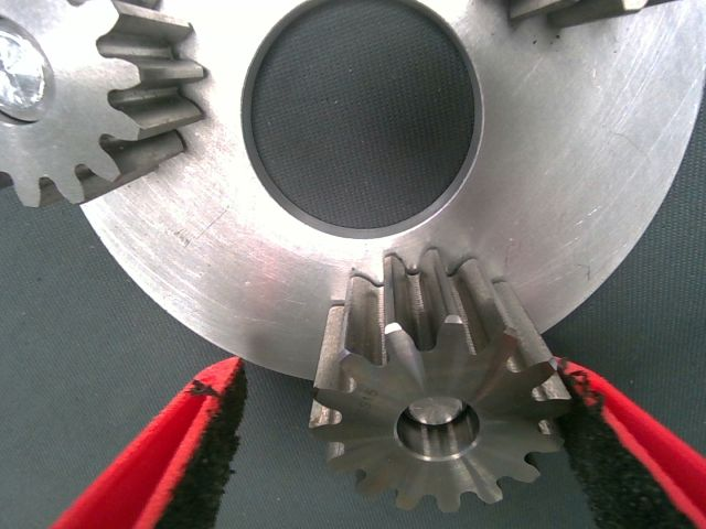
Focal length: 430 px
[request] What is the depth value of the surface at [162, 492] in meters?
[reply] ~0.061 metres.
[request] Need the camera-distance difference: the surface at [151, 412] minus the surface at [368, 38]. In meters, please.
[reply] ~0.047 metres.
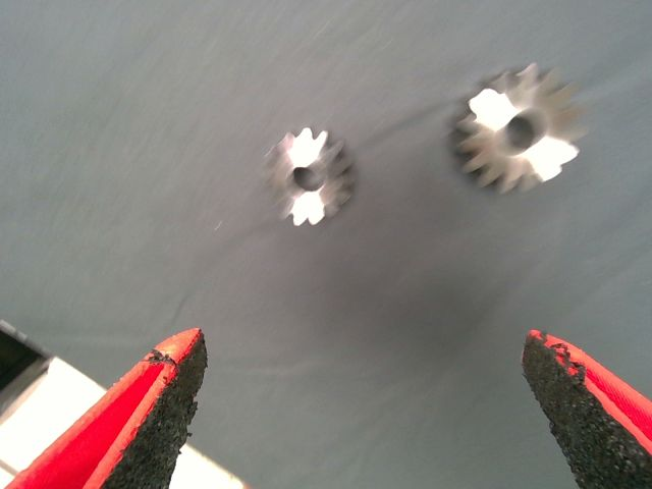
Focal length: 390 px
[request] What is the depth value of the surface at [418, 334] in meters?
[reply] ~0.232 metres.
